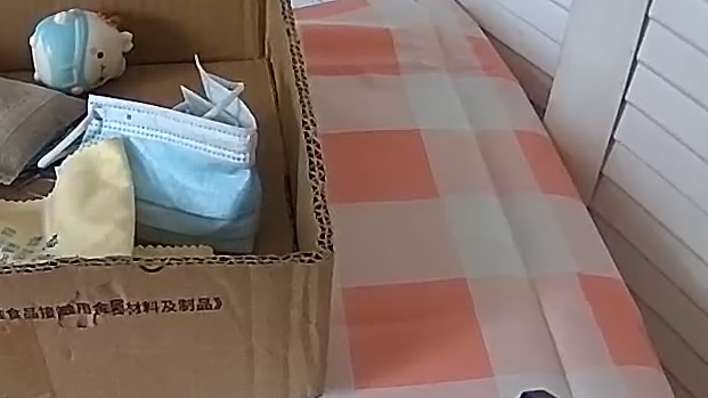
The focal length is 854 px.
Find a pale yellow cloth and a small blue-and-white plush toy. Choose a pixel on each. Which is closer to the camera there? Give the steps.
Pale yellow cloth: pixel (73, 202), depth: about 34.4 cm
Small blue-and-white plush toy: pixel (79, 48), depth: about 43.5 cm
Depths: 34.4 < 43.5
Answer: pale yellow cloth
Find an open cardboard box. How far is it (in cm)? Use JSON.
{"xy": [85, 339], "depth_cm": 27.9}
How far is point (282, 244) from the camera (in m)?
0.360
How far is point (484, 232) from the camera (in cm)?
38.9
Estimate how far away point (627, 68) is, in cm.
41.1
